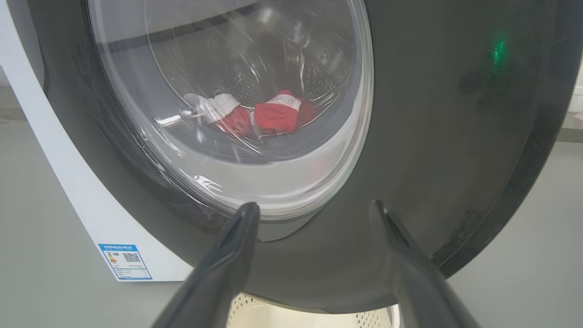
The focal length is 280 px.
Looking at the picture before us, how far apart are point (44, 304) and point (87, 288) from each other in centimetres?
7.9

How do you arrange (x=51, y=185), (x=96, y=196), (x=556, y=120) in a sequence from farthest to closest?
(x=51, y=185) → (x=96, y=196) → (x=556, y=120)

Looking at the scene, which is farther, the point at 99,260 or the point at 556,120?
the point at 99,260

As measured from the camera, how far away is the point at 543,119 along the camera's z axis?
11.8 cm

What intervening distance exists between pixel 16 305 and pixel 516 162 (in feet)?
2.803

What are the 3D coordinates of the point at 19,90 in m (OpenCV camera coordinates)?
(-0.338, -0.091, 0.365)

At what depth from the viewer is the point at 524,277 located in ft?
2.036

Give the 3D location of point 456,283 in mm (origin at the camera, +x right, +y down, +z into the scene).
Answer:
(388, 281, 604)

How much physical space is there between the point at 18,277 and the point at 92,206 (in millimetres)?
365

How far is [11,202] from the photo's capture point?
0.833 m

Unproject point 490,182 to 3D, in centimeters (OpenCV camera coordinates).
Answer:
(10.5, 1.0, 13.8)

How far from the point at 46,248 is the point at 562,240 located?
1398 mm

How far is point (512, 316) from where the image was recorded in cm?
53.8

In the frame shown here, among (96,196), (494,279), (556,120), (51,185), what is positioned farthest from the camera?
(51,185)

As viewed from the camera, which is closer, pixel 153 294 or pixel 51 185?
pixel 153 294

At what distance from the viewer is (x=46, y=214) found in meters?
0.791

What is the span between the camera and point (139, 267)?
1.848 ft

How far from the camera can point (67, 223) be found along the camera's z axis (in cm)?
76.2

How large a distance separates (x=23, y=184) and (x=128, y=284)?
0.606m

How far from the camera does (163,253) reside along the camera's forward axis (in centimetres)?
53.8

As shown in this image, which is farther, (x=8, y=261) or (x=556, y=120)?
(x=8, y=261)

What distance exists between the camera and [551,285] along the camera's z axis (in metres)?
0.601

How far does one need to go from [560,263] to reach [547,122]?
2.825 ft
